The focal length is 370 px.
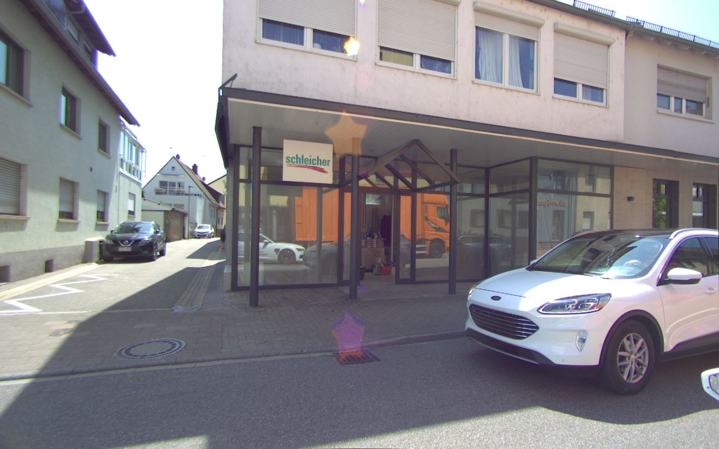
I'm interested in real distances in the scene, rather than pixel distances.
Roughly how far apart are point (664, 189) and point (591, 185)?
3.33 m

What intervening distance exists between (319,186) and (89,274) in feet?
22.3

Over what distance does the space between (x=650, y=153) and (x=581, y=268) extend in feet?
21.0

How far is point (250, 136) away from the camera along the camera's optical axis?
8.11 m

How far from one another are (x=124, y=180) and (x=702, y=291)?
2269cm

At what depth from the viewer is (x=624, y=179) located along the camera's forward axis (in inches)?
407

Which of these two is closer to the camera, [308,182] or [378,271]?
[308,182]

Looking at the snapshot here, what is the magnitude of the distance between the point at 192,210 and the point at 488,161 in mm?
39040

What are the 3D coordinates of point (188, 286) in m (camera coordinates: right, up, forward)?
(-4.18, -1.37, 8.89)

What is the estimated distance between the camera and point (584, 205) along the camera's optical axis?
10.5 m

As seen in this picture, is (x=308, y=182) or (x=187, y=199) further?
(x=187, y=199)

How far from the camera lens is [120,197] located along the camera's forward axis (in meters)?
18.8

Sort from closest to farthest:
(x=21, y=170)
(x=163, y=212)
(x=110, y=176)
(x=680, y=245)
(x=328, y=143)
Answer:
(x=680, y=245) < (x=328, y=143) < (x=21, y=170) < (x=110, y=176) < (x=163, y=212)

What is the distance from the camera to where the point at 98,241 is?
14.7 metres

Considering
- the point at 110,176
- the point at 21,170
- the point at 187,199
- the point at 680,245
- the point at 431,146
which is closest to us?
the point at 680,245

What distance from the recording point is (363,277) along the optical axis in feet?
34.4

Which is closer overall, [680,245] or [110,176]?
[680,245]

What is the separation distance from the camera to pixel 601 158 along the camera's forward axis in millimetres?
9915

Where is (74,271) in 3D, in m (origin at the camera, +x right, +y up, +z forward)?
(-8.28, -1.22, 10.63)

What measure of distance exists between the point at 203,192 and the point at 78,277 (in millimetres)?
39916

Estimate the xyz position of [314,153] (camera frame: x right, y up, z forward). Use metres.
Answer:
(-0.97, 1.42, 7.42)

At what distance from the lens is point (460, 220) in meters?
10.9

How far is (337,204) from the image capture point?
9.31m
